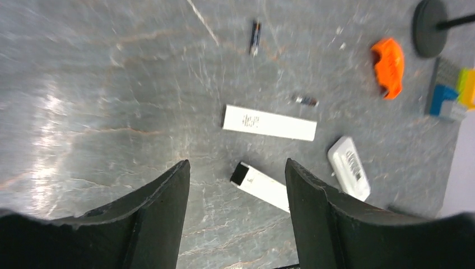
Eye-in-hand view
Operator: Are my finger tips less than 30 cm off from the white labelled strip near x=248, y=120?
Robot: yes
